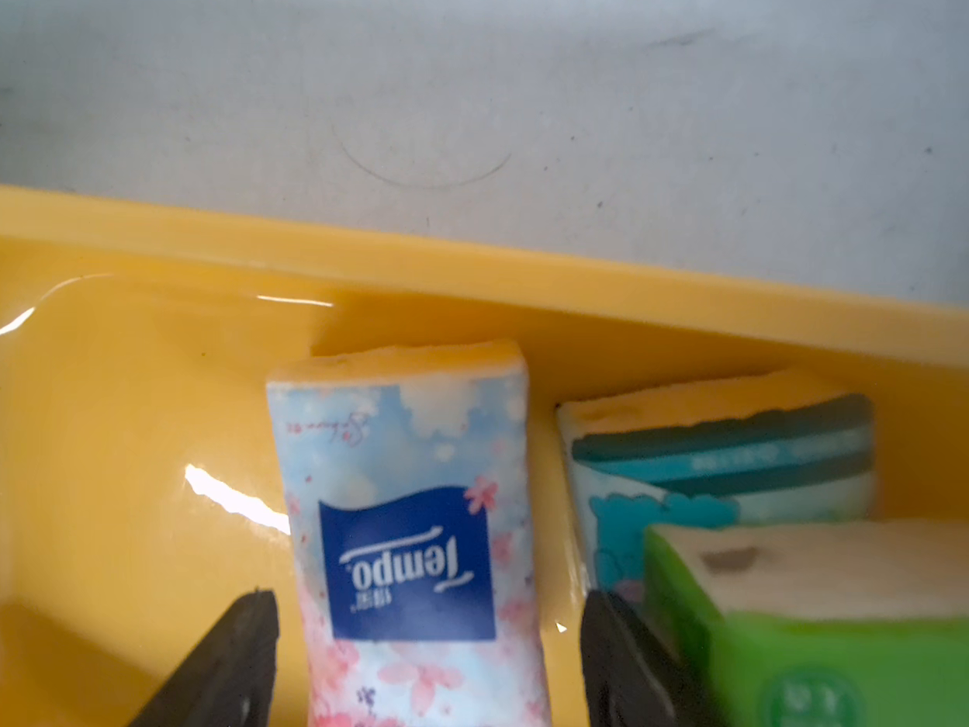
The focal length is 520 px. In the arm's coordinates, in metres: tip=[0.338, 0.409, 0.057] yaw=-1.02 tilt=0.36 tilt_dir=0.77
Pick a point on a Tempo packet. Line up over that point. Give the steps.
Tempo packet: pixel (406, 543)
Spot straight below the gripper: (435, 618)
Gap right in the picture ~ -0.006 m
Gap up in the picture ~ 0.014 m
Picture right, in the arm's axes = (cos(yaw), sin(yaw)) = (cos(-1.02), sin(-1.02)) = (0.523, -0.852)
Picture up, in the arm's axes = (-sin(yaw), cos(yaw)) = (0.852, 0.523)
Move = gap right * picture right + gap up * picture up = -0.006 * (0.523, -0.852) + 0.014 * (0.852, 0.523) = (0.009, 0.012) m
Goal = tip + move = (0.338, 0.409) + (0.009, 0.012) = (0.347, 0.421) m
Distance to move = sqrt(0.009**2 + 0.012**2) = 0.015 m
Lined up before the move (within 0.02 m)? 0.015 < 0.02, so yes
